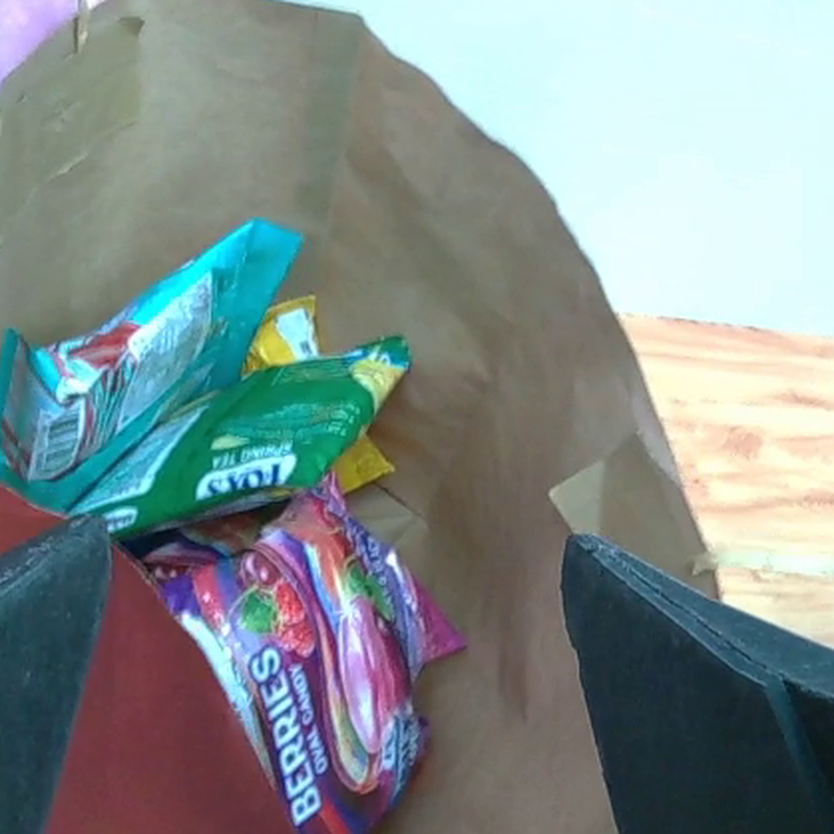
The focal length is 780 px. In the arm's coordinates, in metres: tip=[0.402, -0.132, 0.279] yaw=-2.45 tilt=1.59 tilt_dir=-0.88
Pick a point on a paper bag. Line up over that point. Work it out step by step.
Paper bag: at (211, 110)
Going straight down, the gripper lands at: (244, 718)
Offset right in the image ≈ -0.046 m
Offset up in the image ≈ 0.229 m
Image right, in the arm's axes = (cos(yaw), sin(yaw)) = (cos(-2.45), sin(-2.45)) = (-0.770, -0.638)
Image up, in the arm's axes = (-sin(yaw), cos(yaw)) = (0.638, -0.770)
Move = offset right × image right + offset up × image up = -0.046 × (-0.770, -0.638) + 0.229 × (0.638, -0.770) = (0.182, -0.147) m
Target = tip + move = (0.402, -0.132) + (0.182, -0.147) = (0.584, -0.279) m
Length of the move = √(0.182² + (-0.147)²) = 0.234 m
Lined up before moving (within 0.02 m)? 0.234 ≥ 0.02, so no
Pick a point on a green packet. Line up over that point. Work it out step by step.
Green packet: at (265, 438)
Going straight down, the gripper lands at: (244, 718)
Offset right in the image ≈ -0.001 m
Offset up in the image ≈ 0.112 m
Image right, in the arm's axes = (cos(yaw), sin(yaw)) = (cos(-2.45), sin(-2.45)) = (-0.770, -0.638)
Image up, in the arm's axes = (-sin(yaw), cos(yaw)) = (0.638, -0.770)
Move = offset right × image right + offset up × image up = -0.001 × (-0.770, -0.638) + 0.112 × (0.638, -0.770) = (0.072, -0.086) m
Target = tip + move = (0.402, -0.132) + (0.072, -0.086) = (0.474, -0.218) m
Length of the move = √(0.072² + (-0.086)²) = 0.112 m
Lined up before moving (within 0.02 m)? 0.112 ≥ 0.02, so no
